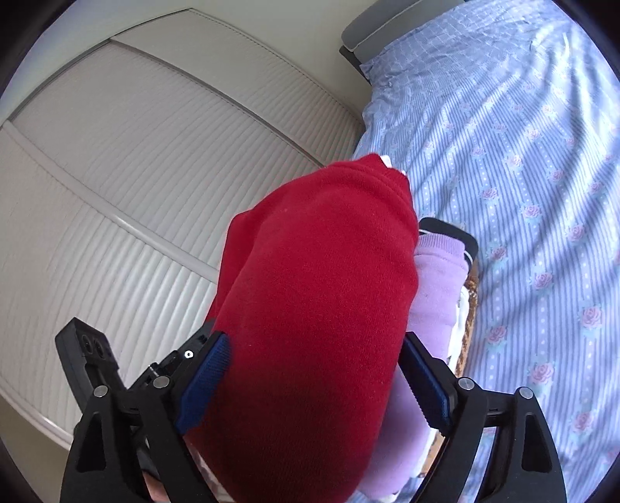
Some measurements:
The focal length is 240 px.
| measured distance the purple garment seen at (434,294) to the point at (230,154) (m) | 1.143 |
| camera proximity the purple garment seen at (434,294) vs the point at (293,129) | purple garment seen at (434,294) |
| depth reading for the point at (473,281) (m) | 0.205 |
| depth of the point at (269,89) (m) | 1.245 |
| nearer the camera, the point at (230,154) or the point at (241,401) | point at (241,401) |
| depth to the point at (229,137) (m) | 1.026 |
